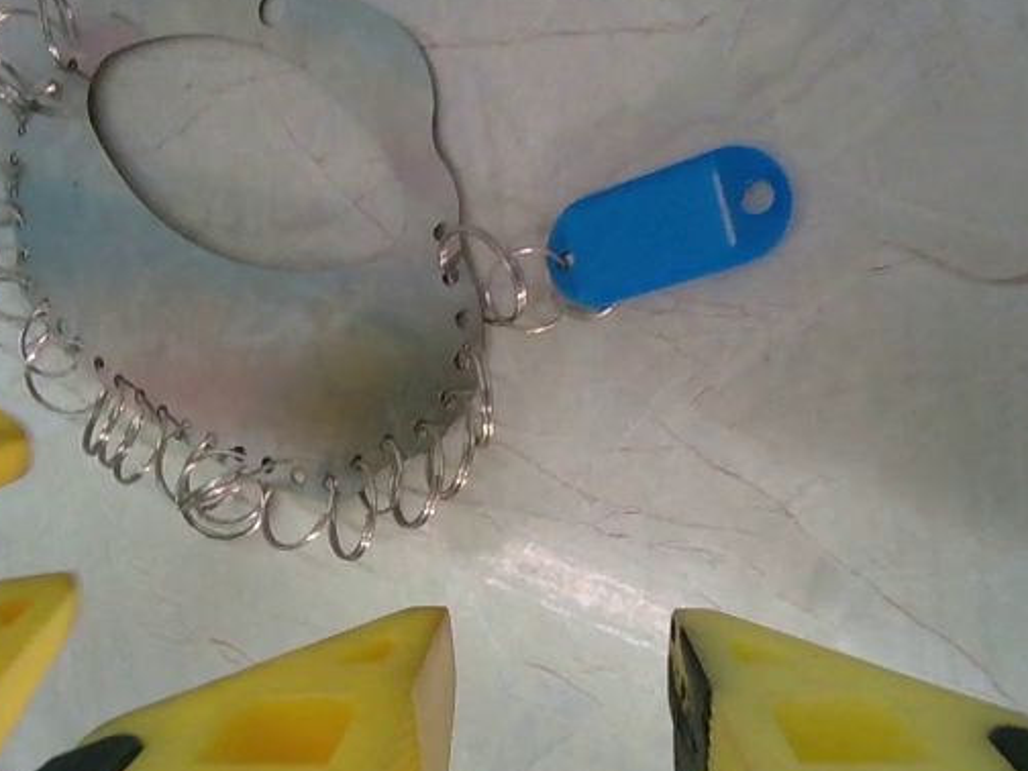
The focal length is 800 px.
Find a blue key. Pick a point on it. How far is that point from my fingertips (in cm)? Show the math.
Where the fingertips would meet: at (560, 649), depth ~ 9.3 cm
Blue key: at (670, 227), depth ~ 15.1 cm
Forward = object depth - fingertip depth = 15.1 - 9.3 = 5.8 cm
Right of the fingertips ~ 2.2 cm
Down from the fingertips ~ -5.8 cm
Straight-line distance = sqrt(forward**2 + right**2 + down**2) = sqrt(5.8**2 + 2.2**2 + (-5.8)**2) = 8.5 cm
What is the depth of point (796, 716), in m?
0.07
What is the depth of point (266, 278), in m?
0.20
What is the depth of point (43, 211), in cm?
23.7
